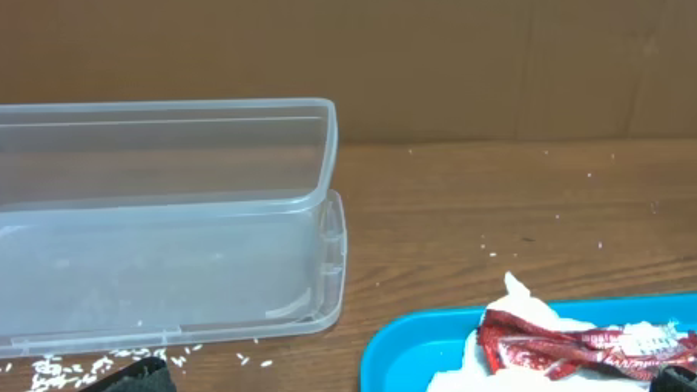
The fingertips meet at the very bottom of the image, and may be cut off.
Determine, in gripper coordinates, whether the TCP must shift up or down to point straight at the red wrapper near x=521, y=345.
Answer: Down.
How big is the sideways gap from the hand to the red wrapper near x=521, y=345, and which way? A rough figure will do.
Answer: Right by 63 millimetres.
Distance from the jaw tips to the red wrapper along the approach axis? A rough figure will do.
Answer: ~159 millimetres.
